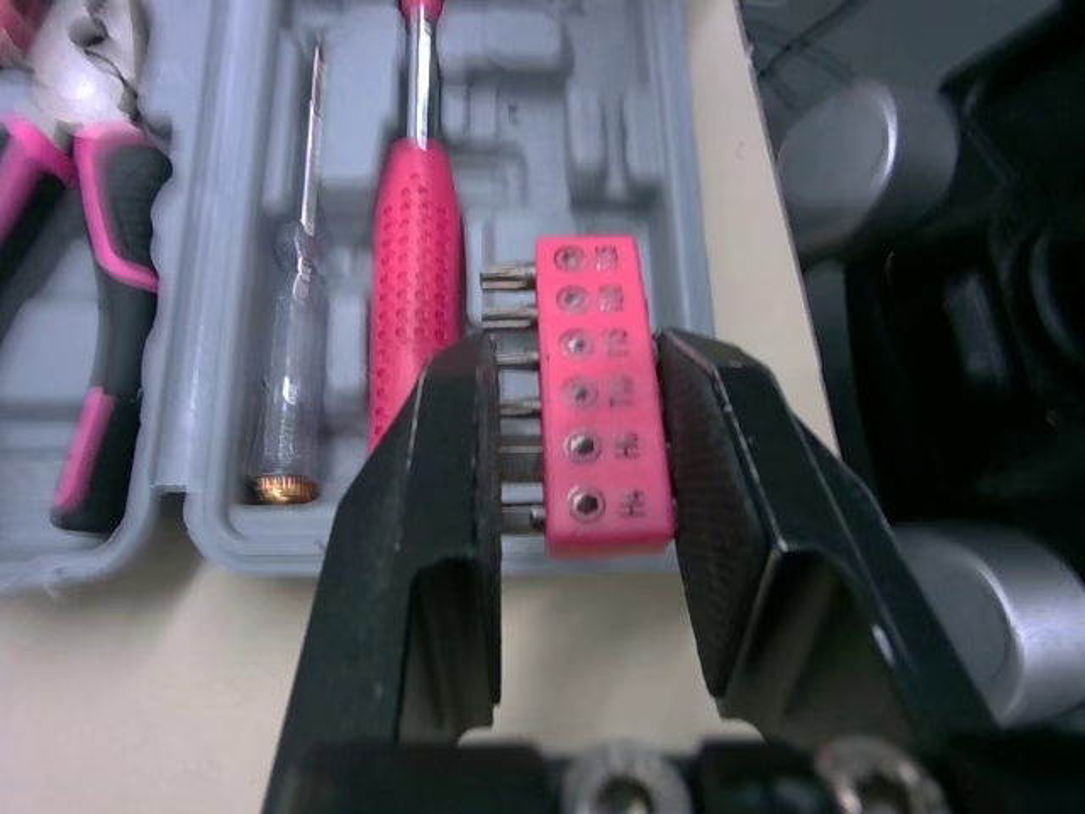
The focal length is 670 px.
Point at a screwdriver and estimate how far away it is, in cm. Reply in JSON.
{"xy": [416, 317], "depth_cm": 16.2}
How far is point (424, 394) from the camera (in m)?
0.073
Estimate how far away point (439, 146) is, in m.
0.186
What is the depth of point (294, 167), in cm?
18.2
